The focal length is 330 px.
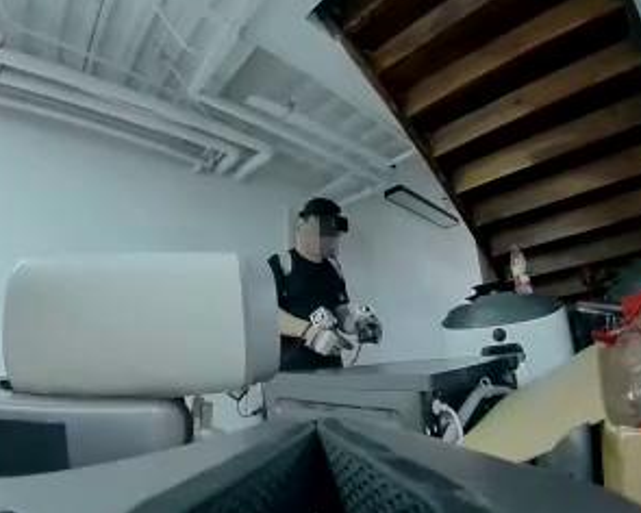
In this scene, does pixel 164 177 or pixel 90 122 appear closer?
pixel 90 122

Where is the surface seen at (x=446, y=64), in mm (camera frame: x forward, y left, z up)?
(1440, -625, 959)

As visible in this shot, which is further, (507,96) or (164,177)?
(164,177)

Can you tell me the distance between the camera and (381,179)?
2.703 m

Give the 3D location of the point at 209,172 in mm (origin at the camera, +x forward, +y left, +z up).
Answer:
(2342, 825, 623)

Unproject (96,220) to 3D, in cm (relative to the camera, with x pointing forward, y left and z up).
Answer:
(176.2, 135.0, 21.6)

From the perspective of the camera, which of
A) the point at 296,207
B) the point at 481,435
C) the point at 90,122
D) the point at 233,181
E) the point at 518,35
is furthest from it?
the point at 296,207

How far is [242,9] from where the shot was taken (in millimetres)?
1195

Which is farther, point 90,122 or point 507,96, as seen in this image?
point 90,122

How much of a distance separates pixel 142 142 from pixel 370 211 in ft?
7.309

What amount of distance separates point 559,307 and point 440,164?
3.370 ft

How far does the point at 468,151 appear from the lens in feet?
5.606

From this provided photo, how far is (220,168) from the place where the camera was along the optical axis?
90.47 inches

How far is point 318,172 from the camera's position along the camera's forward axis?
3.031m

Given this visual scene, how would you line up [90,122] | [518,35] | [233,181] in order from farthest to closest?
1. [233,181]
2. [90,122]
3. [518,35]

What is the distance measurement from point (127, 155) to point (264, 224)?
111.1 cm

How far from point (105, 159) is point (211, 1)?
1.169 m

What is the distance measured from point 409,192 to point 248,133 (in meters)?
1.466

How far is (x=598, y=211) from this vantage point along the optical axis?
1574 millimetres

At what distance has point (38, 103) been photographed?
1.477 m

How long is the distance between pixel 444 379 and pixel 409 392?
7.0cm

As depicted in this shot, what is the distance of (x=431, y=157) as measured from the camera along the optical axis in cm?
173.0

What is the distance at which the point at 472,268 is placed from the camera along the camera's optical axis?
4.579 m
